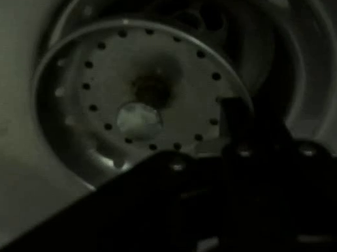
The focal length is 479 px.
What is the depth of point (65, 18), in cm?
17.8
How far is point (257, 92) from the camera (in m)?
0.192
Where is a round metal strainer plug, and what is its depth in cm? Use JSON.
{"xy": [155, 64], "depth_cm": 16.8}
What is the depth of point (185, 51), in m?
0.163
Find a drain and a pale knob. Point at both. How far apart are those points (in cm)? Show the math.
Drain: at (320, 43), depth ≈ 17.9 cm
Pale knob: at (140, 122), depth ≈ 17.6 cm
Gap across the image ≈ 7.4 cm
Depth gap = 17.9 - 17.6 = 0.3 cm
Total distance = sqrt(gap across the image^2 + depth gap^2) = sqrt(7.4^2 + 0.3^2) = 7.4 cm
